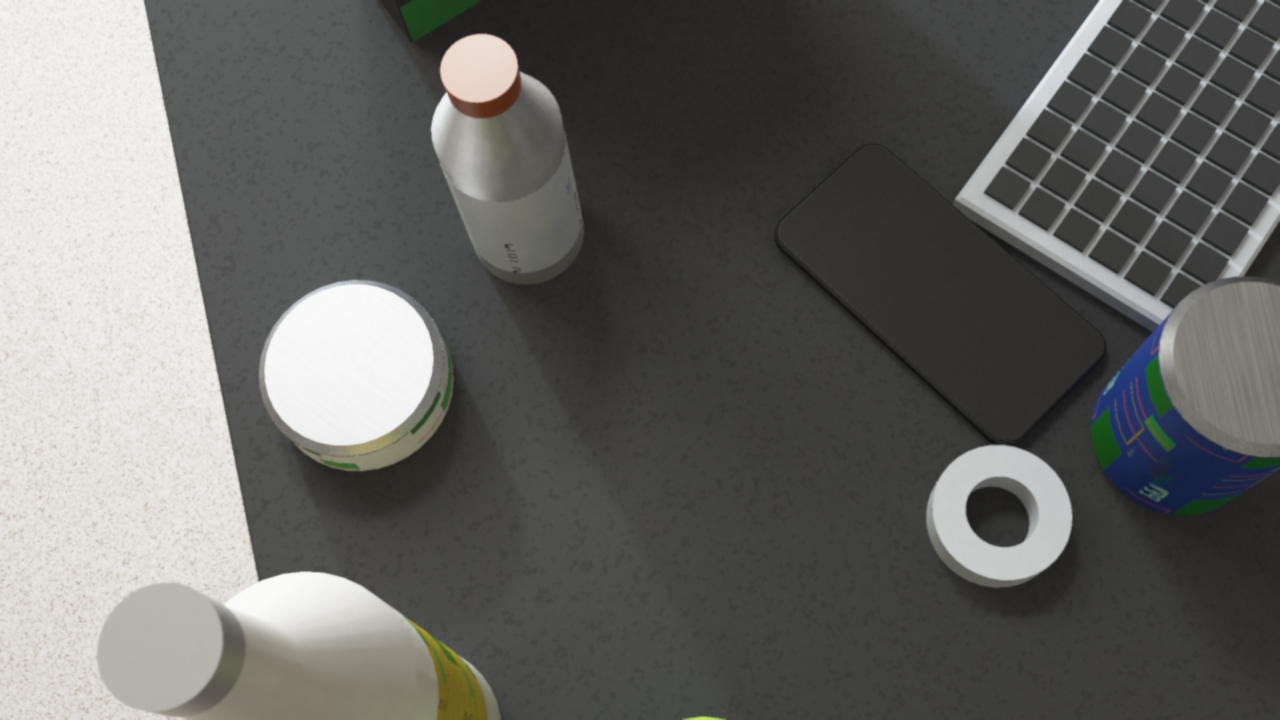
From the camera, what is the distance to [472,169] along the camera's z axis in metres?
0.570

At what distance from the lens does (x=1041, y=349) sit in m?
0.646

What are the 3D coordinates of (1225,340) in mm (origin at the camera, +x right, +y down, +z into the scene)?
(226, -8, 537)

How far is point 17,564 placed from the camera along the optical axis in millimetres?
1370

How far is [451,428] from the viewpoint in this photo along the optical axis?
655 mm

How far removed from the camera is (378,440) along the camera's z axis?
619 millimetres

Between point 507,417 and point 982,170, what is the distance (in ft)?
0.844

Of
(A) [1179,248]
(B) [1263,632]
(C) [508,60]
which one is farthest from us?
(A) [1179,248]

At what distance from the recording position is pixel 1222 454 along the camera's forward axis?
53.4 cm

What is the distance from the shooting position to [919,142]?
27.24 inches

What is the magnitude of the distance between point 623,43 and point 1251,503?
37.6 cm

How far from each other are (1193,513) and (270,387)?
0.417m

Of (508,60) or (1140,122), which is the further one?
(1140,122)

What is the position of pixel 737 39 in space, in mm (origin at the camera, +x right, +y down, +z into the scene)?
(50, -165, 716)

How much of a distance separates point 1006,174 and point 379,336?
306 mm

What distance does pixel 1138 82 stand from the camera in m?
0.681

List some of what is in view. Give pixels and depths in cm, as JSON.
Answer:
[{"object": "bottle", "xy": [507, 162], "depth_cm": 56.7}]

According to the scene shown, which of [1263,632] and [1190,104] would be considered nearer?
[1263,632]
